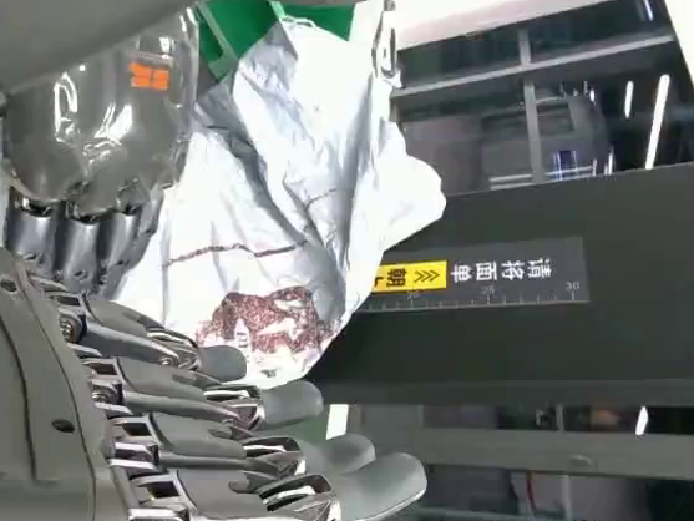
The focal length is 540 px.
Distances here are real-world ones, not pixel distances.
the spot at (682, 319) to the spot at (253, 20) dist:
16 inches.
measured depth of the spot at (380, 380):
13 inches.
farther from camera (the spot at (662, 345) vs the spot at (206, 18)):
The spot at (206, 18).
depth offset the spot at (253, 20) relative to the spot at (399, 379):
6 inches.
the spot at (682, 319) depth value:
12 inches.
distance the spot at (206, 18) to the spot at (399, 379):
14 inches.
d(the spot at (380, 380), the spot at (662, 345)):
6 inches.
